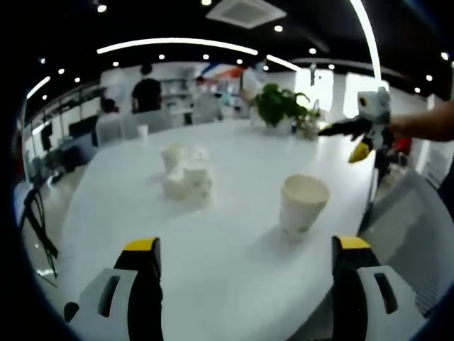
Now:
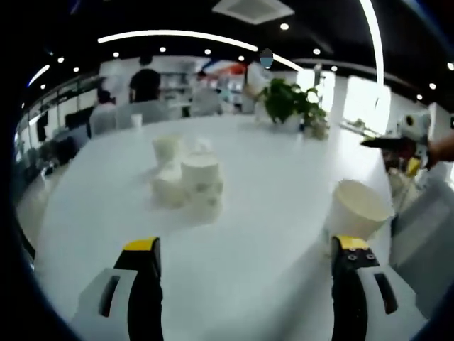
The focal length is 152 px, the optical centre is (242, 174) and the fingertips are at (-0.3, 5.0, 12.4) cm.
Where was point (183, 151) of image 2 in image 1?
[185, 159]
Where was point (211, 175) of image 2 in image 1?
[203, 175]
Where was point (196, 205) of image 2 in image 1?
[194, 197]
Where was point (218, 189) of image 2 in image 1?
[209, 185]
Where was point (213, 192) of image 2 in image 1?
[205, 187]
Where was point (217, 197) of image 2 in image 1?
[208, 191]
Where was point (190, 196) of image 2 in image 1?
[189, 191]
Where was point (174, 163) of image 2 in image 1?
[178, 168]
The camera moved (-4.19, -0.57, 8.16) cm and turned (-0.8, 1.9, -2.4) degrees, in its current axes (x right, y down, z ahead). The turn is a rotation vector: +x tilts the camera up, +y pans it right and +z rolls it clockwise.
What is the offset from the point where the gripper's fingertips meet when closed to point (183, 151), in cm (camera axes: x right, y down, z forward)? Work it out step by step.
Match in image 1: (185, 159)
Lens distortion: small
With the camera's turn undone = (185, 159) rotated by (0.8, -1.9, 2.4) degrees = (180, 154)
Shift in x = 180 - 183 = -3 px, too small to triangulate
Depth by eye ≈ 29.3 cm
Right of the camera ≈ -12.2 cm
Down from the camera ≈ -4.7 cm
From the fingertips = (right, down, depth) - fingertips = (-12.2, -4.7, 29.3) - (-0.3, 5.0, 12.4) = (-11.9, -9.7, 16.9) cm
Would the fingertips close on that exact spot? no
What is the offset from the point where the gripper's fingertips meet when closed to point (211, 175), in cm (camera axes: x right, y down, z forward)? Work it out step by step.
Match in image 1: (203, 175)
Lens distortion: too large to triangulate
Depth by eye ≈ 18.2 cm
Right of the camera = (x - centre x) × depth / focal length = (211 - 242) × 18.2 / 152 = -3.7 cm
Down from the camera = (y - centre y) × depth / focal length = (175 - 174) × 18.2 / 152 = 0.1 cm
From the fingertips = (right, down, depth) - fingertips = (-3.7, 0.1, 18.2) - (-0.3, 5.0, 12.4) = (-3.4, -4.9, 5.8) cm
Would the fingertips close on that exact spot? no
